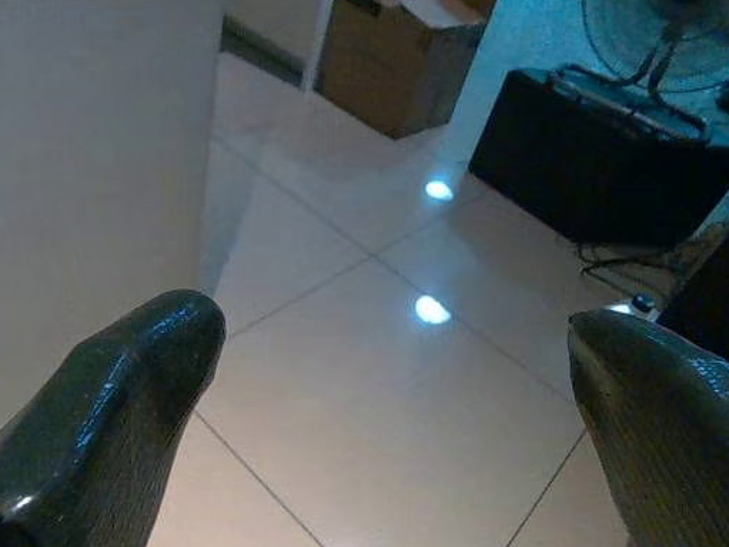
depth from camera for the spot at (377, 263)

The camera is 49.0 inches from the spot at (377, 263).

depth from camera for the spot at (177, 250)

The camera is 30.7 inches from the spot at (177, 250).

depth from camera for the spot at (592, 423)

The camera is 3.7 inches from the spot at (592, 423).

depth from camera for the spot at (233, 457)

The camera is 34.2 inches from the spot at (233, 457).

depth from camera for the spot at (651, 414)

The camera is 3.1 inches from the spot at (651, 414).

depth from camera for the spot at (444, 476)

The camera is 36.5 inches from the spot at (444, 476).

